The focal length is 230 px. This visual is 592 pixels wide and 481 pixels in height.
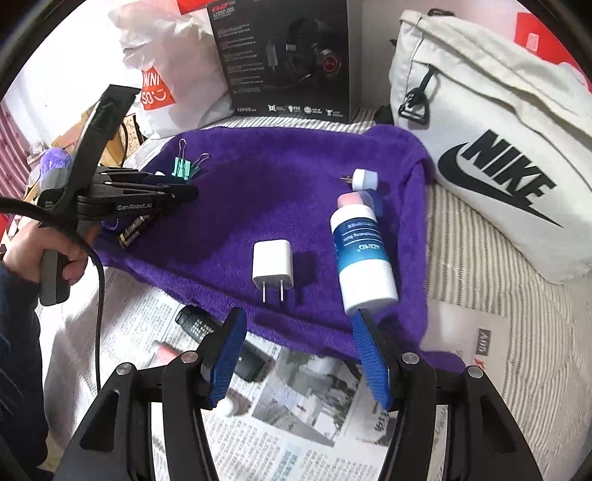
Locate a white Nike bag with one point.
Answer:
[495,147]

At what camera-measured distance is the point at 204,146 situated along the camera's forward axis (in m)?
0.294

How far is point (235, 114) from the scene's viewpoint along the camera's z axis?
1.242 feet

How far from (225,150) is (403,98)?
0.229 metres

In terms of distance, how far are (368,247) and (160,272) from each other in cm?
15.2

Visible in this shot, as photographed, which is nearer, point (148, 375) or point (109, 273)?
point (148, 375)

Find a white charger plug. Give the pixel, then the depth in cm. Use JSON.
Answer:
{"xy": [271, 266], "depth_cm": 15.6}

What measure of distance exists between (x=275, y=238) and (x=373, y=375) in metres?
0.145

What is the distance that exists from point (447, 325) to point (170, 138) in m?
0.519

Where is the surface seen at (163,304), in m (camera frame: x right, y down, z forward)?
(-0.122, 0.057, 0.183)

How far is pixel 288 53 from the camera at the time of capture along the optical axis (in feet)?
0.819

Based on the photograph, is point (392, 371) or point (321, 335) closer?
point (392, 371)

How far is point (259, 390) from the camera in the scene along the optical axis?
135 millimetres

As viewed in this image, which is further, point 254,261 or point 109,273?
point 109,273

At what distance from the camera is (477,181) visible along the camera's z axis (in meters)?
0.168

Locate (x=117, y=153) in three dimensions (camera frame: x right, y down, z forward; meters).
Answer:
(-0.705, -0.354, 0.668)

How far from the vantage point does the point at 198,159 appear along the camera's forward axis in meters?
0.297

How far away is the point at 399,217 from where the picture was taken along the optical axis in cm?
19.6

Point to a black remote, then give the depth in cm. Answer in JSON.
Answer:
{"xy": [199, 325], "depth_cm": 15.7}

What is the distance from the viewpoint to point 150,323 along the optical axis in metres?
0.173
